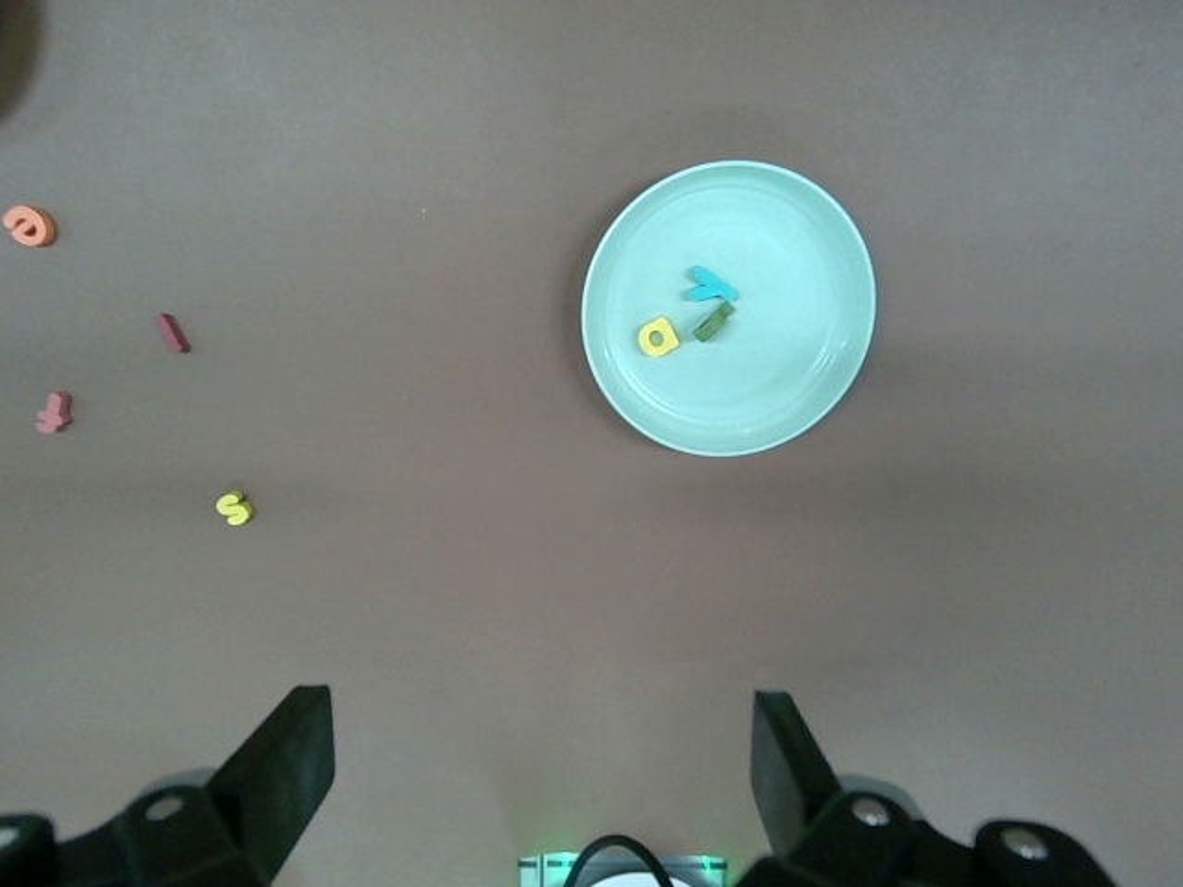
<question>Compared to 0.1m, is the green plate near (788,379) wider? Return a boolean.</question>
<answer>true</answer>
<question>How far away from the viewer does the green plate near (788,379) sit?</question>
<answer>0.516m</answer>
